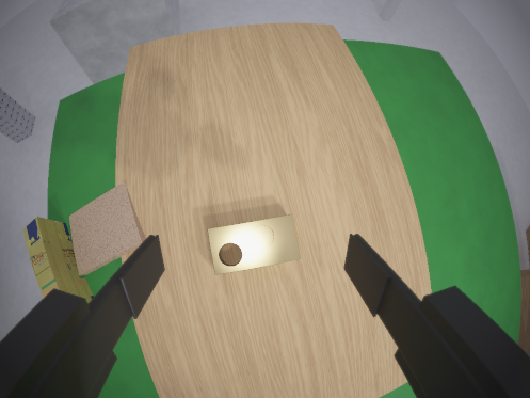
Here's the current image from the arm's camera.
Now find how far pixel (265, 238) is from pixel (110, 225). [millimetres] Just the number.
175
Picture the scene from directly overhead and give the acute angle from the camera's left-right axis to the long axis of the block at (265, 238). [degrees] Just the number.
11
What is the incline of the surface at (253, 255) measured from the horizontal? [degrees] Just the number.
0
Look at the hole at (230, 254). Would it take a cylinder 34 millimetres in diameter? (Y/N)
N
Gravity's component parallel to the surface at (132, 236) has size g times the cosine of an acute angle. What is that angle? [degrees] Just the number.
78
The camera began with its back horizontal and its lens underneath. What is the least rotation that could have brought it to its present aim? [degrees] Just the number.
13
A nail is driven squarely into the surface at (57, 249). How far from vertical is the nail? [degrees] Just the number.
90
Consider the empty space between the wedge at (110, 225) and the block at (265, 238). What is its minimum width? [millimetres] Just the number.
73
